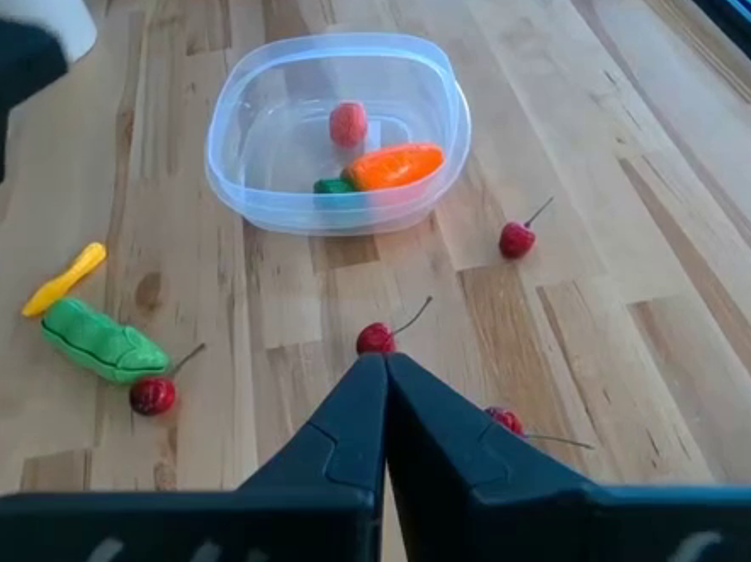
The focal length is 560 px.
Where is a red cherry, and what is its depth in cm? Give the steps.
Location: (153, 389)
Edge pixels: (129, 396), (175, 396)
Apparent span = 175 - 129 = 46 px
Real span ≈ 2.6 cm
Distance from the camera = focal length * real span / apparent span = 560 * 2.6 / 46 = 31.7 cm
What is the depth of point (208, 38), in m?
0.547
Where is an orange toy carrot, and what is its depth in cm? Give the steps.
Location: (400, 163)
Edge pixels: (343, 175), (442, 158)
Apparent span = sqrt((442 - 343)^2 + (175 - 158)^2) = 100 px
Real span ≈ 6.7 cm
Distance from the camera = focal length * real span / apparent span = 560 * 6.7 / 100 = 37.5 cm
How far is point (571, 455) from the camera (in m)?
0.282
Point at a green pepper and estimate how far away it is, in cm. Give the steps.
Location: (101, 345)
Edge pixels: (91, 369), (115, 322)
Apparent span = sqrt((115 - 91)^2 + (369 - 322)^2) = 53 px
Real span ≈ 3.0 cm
Distance from the camera = focal length * real span / apparent span = 560 * 3.0 / 53 = 31.7 cm
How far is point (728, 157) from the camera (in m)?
0.386
